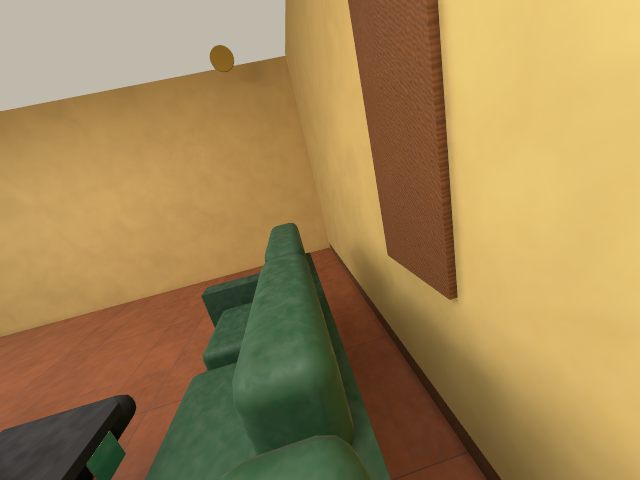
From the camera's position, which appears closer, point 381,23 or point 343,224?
point 381,23

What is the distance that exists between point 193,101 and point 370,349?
3.889 m

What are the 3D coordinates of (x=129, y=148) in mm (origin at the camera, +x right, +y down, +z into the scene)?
(-2753, -1322, 3300)

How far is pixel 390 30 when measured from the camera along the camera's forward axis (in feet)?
2.383

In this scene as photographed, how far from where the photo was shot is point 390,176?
991mm

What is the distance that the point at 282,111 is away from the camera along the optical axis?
347.8cm

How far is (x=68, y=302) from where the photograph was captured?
3702 mm

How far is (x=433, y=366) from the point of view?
1142 mm

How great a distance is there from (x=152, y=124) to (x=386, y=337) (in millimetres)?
4068

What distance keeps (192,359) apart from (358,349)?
149.9 centimetres

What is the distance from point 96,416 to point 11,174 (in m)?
4.495

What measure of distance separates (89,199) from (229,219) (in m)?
1.981

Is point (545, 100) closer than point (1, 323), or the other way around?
point (545, 100)

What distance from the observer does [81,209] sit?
3.401 metres

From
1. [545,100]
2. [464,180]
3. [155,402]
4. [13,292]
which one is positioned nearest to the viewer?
[545,100]

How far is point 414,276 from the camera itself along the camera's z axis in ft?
3.562

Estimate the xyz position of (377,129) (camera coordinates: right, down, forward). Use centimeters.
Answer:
(25.0, -48.1, 99.5)

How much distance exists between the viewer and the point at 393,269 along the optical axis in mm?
1328

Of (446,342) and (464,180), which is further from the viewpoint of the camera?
(446,342)

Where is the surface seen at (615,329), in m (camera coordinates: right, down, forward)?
(0.505, 0.153, 0.390)

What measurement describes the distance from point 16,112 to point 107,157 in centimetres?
109.9

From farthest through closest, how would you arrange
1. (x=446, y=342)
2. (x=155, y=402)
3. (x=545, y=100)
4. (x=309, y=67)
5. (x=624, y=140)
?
(x=309, y=67) → (x=155, y=402) → (x=446, y=342) → (x=545, y=100) → (x=624, y=140)

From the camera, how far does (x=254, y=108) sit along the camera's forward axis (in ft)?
11.193
